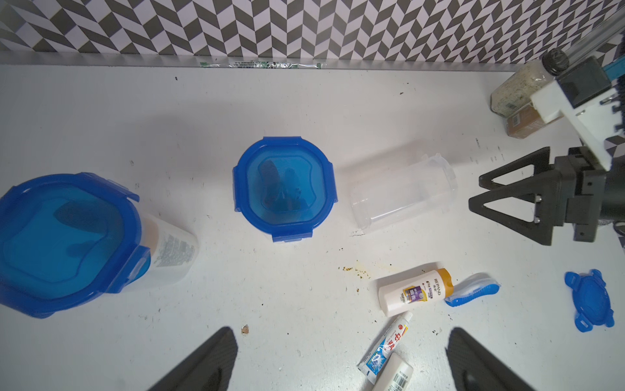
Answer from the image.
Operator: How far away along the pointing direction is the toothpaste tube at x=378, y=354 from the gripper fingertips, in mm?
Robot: 128 mm.
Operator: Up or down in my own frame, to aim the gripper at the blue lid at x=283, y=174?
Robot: Up.
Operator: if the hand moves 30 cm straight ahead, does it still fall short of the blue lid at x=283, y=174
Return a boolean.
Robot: False
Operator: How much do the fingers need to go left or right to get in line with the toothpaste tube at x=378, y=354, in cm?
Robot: Right: 6.5 cm.
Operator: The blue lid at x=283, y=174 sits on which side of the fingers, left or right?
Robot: Left.
